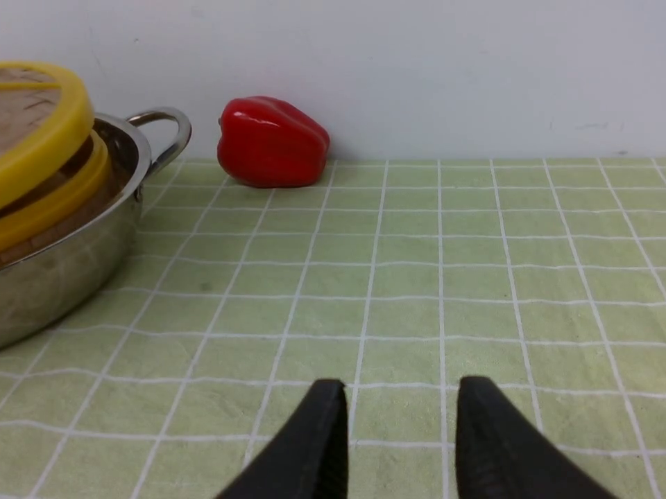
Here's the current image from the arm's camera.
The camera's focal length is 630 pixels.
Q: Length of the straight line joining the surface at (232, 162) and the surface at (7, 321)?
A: ~22.6 cm
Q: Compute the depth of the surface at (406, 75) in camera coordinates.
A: ~54.6 cm
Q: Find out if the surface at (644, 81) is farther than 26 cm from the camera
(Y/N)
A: Y
